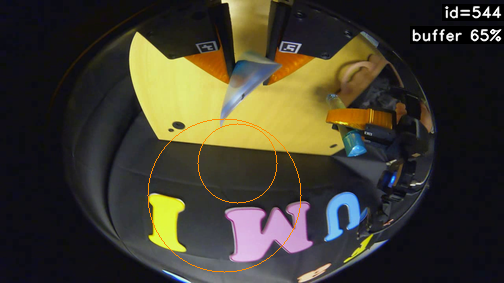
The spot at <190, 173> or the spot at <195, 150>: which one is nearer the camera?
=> The spot at <190, 173>.
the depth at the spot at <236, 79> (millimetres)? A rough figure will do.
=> 98 mm.
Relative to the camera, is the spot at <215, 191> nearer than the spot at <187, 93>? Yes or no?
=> No.
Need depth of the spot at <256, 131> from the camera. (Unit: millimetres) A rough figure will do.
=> 510 mm.
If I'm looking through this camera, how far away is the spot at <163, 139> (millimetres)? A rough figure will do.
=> 525 mm.
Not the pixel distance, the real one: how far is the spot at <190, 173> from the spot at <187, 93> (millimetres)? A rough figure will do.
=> 351 mm.
